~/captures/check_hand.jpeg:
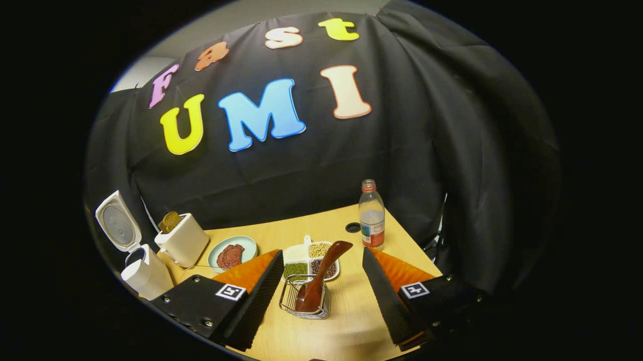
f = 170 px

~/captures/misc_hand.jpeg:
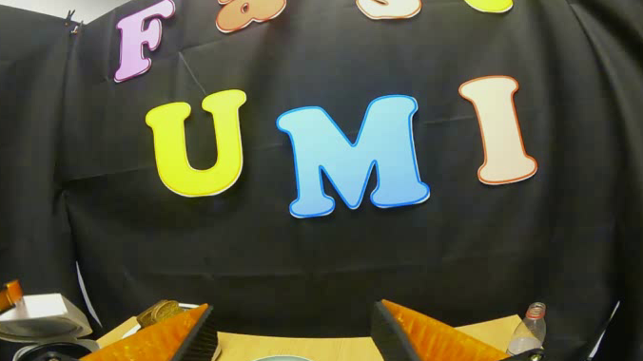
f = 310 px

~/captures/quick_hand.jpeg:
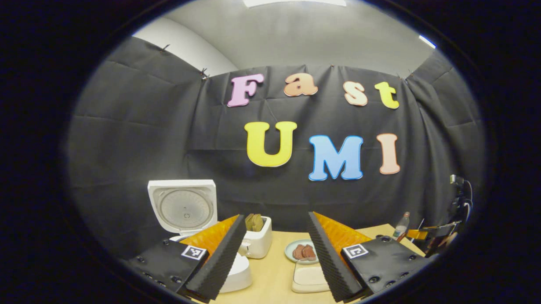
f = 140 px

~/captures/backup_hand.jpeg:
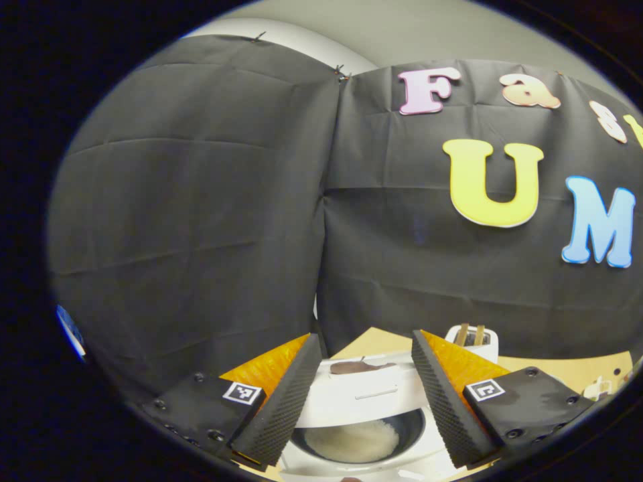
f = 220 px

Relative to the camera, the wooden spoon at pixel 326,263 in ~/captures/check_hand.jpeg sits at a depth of 22.9cm.
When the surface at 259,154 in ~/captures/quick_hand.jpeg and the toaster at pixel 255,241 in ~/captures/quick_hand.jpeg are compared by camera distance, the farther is the surface at 259,154 in ~/captures/quick_hand.jpeg.
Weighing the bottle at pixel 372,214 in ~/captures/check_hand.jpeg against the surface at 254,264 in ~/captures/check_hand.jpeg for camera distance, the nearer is the surface at 254,264 in ~/captures/check_hand.jpeg.
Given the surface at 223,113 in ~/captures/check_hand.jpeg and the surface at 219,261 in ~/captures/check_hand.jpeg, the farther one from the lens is the surface at 223,113 in ~/captures/check_hand.jpeg.
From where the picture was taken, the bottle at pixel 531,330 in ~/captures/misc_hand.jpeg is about 33.1cm away.
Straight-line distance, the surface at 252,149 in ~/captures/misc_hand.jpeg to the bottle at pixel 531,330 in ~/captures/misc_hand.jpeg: 75.8cm.
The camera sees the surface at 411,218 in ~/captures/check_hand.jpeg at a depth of 66.8cm.
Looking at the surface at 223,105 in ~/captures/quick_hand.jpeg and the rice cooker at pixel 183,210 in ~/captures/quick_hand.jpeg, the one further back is the surface at 223,105 in ~/captures/quick_hand.jpeg.
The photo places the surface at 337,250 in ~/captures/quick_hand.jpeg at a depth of 6.8cm.
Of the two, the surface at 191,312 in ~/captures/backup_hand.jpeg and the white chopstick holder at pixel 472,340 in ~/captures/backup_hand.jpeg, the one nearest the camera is the white chopstick holder at pixel 472,340 in ~/captures/backup_hand.jpeg.
